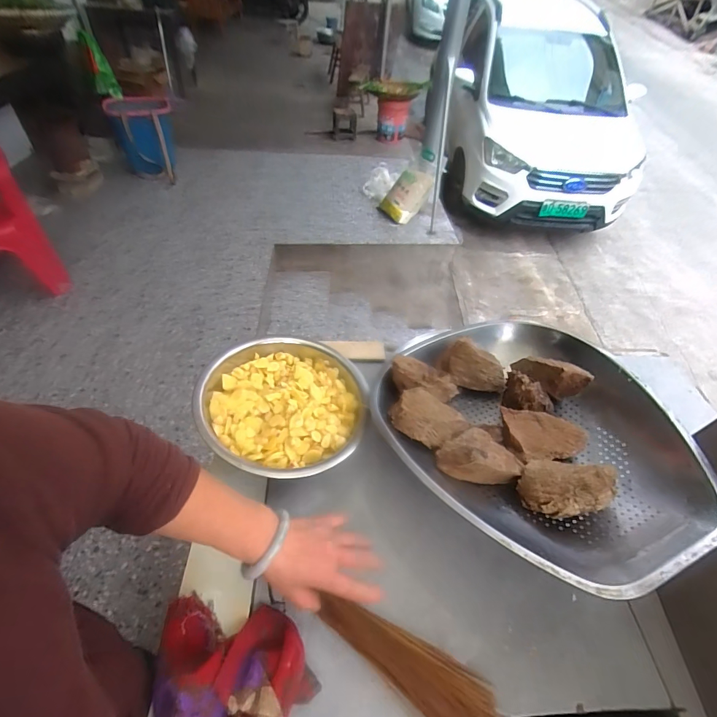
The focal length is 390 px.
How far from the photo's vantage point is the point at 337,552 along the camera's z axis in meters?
0.438

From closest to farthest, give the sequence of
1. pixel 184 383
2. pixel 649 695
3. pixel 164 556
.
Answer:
pixel 649 695 → pixel 164 556 → pixel 184 383

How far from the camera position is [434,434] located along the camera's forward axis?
577 millimetres

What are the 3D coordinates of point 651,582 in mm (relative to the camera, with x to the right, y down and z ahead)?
(298, 228, 392)

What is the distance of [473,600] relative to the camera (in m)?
0.543

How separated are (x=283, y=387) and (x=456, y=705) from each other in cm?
47.9

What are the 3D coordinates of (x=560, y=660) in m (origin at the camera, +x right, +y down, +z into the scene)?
(0.260, 0.389, 0.495)

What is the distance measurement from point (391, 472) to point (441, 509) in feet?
0.313

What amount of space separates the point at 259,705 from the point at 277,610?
98mm

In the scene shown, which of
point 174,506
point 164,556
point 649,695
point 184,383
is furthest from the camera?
point 184,383

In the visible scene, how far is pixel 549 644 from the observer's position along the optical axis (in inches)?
19.94

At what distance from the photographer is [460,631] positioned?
521 mm

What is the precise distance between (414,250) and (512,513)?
7.901 ft

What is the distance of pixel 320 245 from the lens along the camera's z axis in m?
2.555

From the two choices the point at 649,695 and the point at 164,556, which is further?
the point at 164,556

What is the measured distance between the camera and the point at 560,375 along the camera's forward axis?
60.2cm

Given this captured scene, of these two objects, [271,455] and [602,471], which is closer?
[602,471]

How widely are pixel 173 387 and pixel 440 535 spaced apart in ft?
4.573

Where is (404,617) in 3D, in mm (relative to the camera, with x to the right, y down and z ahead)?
(64, 360, 536)

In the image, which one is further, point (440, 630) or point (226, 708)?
point (440, 630)

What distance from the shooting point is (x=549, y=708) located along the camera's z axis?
45.8cm

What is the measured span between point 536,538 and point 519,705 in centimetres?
19.8

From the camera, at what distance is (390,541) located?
59.6 centimetres
